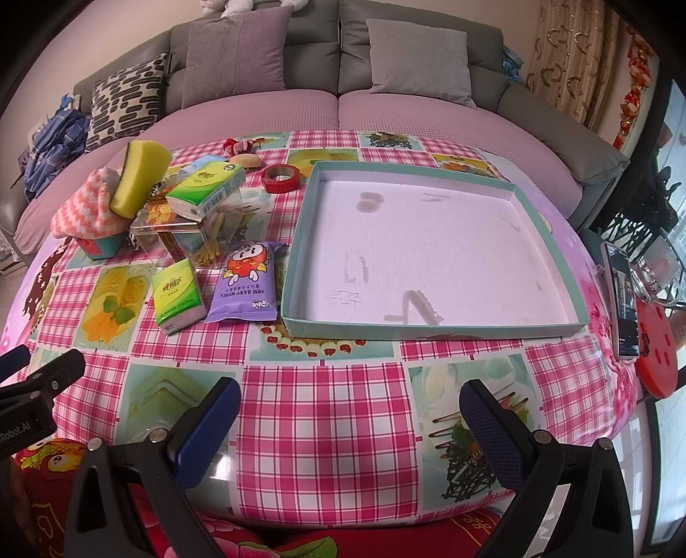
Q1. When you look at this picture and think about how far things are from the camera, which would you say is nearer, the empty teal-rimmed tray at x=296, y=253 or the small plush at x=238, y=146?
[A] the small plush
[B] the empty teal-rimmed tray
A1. B

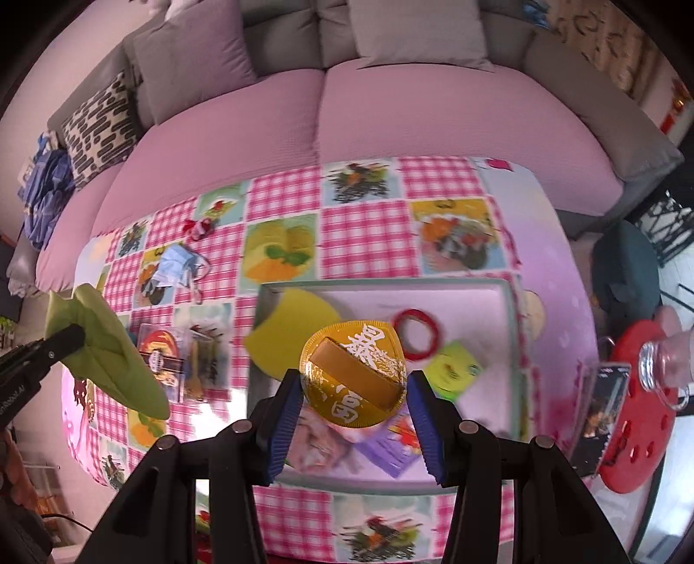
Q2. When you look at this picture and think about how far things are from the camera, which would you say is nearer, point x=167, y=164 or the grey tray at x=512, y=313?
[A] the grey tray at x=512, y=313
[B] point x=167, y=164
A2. A

